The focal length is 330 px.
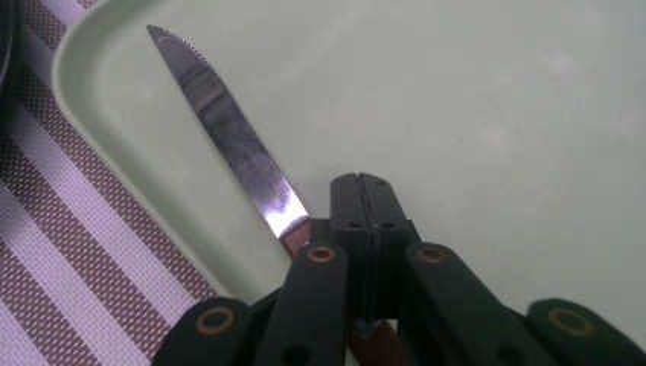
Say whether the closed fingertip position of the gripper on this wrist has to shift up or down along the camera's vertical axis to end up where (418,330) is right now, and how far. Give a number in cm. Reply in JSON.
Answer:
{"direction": "down", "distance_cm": 2.0}

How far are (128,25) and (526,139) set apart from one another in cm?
16.6

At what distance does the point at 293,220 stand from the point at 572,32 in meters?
0.140

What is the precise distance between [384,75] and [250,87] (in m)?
0.054

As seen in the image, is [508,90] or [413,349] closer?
[413,349]

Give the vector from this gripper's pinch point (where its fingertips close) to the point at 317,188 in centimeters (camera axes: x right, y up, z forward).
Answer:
(-1.2, 0.6, 0.6)

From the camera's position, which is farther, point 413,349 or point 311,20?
point 311,20

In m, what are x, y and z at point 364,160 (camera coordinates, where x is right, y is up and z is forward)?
(0.015, 0.008, 0.122)

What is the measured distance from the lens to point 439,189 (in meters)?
0.119

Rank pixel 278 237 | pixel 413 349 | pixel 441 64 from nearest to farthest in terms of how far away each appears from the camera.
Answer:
1. pixel 413 349
2. pixel 278 237
3. pixel 441 64

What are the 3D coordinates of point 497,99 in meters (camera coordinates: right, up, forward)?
(0.068, 0.033, 0.129)

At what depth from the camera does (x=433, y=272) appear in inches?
2.46

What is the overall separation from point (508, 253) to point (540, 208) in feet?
0.070

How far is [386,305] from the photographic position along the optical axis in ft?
0.244

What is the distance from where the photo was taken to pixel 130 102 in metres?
0.129

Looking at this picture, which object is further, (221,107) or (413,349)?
(221,107)

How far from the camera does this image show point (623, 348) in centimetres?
4.9

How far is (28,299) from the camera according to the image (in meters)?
0.112

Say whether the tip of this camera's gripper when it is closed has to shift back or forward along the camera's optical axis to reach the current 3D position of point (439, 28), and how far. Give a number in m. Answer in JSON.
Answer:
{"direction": "forward", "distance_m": 0.025}

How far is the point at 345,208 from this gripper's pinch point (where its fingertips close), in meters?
0.030

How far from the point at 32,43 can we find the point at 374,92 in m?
0.147

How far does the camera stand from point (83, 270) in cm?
11.4

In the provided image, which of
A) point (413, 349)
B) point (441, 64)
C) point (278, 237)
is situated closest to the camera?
point (413, 349)

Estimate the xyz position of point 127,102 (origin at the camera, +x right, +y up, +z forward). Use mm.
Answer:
(-77, 32, 129)

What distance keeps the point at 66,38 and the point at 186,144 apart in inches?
2.37

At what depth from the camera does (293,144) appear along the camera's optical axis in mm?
124

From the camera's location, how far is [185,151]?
0.406 ft
